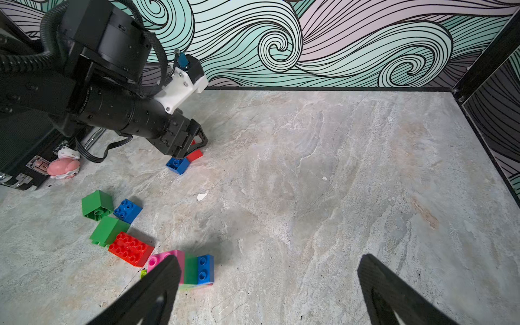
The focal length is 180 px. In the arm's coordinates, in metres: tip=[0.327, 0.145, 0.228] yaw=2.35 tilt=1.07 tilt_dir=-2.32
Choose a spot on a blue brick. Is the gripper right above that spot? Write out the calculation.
Blue brick: pixel (127, 211)
Where the gripper would land: (275, 286)
Offset right in the image ≈ -0.276 m
Offset up in the image ≈ 0.106 m
Image right, in the arm's axes = (cos(yaw), sin(yaw)) = (cos(2.35), sin(2.35)) = (-0.703, 0.711)
Image up, in the arm's axes = (-sin(yaw), cos(yaw)) = (-0.711, -0.703)
Move = offset right × image right + offset up × image up = -0.276 × (-0.703, 0.711) + 0.106 × (-0.711, -0.703) = (0.119, -0.271) m
Goal = tip + move = (0.327, 0.145) + (0.119, -0.271) = (0.446, -0.126) m
Distance to move = √(0.119² + (-0.271)²) = 0.296 m
Lined up (within 0.02 m)? 0.296 ≥ 0.02, so no
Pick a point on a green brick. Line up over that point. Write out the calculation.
Green brick: pixel (96, 203)
Where the gripper would land: (275, 286)
Offset right in the image ≈ -0.334 m
Offset up in the image ≈ 0.117 m
Image right, in the arm's axes = (cos(yaw), sin(yaw)) = (cos(2.35), sin(2.35)) = (-0.703, 0.711)
Image up, in the arm's axes = (-sin(yaw), cos(yaw)) = (-0.711, -0.703)
Move = offset right × image right + offset up × image up = -0.334 × (-0.703, 0.711) + 0.117 × (-0.711, -0.703) = (0.152, -0.320) m
Goal = tip + move = (0.327, 0.145) + (0.152, -0.320) = (0.479, -0.175) m
Distance to move = √(0.152² + (-0.320)²) = 0.354 m
Already lined up (within 0.02 m)? 0.354 ≥ 0.02, so no
